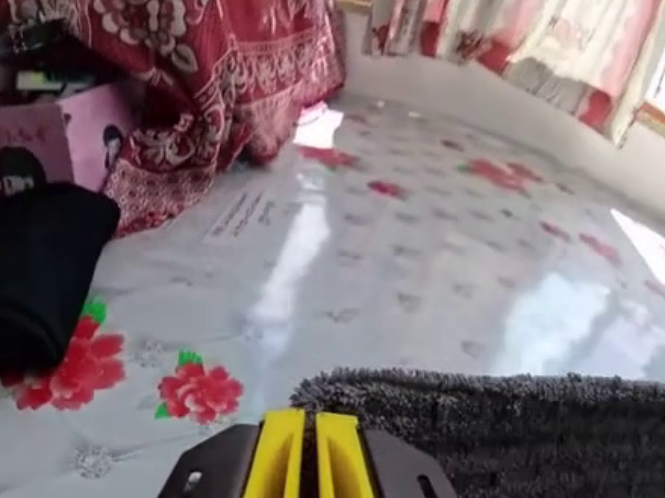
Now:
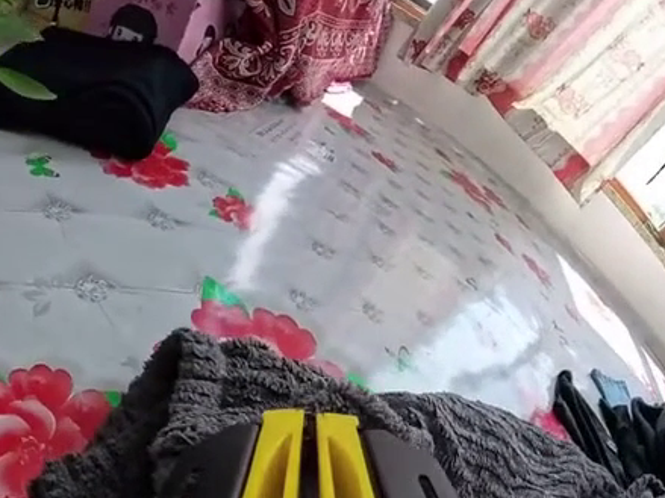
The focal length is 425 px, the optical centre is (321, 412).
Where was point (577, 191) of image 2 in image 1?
[610, 131]
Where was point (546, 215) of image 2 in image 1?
[587, 169]
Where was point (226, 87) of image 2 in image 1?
[164, 184]
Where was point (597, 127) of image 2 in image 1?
[607, 52]
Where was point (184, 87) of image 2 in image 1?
[96, 223]
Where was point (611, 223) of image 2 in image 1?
[656, 153]
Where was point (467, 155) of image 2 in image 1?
[479, 133]
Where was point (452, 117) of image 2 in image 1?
[448, 96]
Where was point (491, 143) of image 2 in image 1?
[501, 109]
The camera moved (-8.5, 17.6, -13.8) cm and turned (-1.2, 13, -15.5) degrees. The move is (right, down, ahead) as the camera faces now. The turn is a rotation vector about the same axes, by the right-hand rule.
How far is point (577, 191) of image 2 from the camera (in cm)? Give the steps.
In image 1: (610, 131)
Lens distortion: too large to triangulate
Estimated depth ≈ 138.1 cm
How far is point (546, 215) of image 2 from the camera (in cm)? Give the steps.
In image 1: (587, 169)
Lens distortion: too large to triangulate
Estimated depth ≈ 152.3 cm
